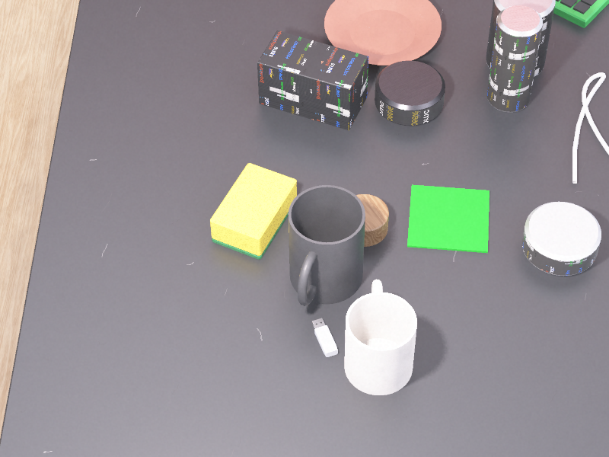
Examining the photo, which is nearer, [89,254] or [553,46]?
[89,254]

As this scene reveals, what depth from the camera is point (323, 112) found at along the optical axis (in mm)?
1695

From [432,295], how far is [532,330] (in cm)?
11.6

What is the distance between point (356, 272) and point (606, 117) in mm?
409

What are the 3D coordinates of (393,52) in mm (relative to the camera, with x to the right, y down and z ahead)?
(114, -223, 1781)

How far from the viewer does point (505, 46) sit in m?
1.64

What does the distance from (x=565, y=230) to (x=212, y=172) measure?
41.8 cm

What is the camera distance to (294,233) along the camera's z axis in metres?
1.47

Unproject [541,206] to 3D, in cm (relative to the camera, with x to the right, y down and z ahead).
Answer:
(26.7, -2.4, 158.0)

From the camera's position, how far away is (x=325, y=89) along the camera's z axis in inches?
65.49

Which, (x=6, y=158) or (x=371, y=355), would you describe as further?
(x=6, y=158)

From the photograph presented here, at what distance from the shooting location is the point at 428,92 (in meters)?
1.69

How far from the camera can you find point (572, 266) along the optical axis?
1546mm

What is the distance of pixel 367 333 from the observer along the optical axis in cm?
149.7

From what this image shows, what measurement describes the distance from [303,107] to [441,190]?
0.661 ft

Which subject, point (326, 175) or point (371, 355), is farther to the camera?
point (326, 175)

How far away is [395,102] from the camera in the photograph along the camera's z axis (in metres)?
1.68
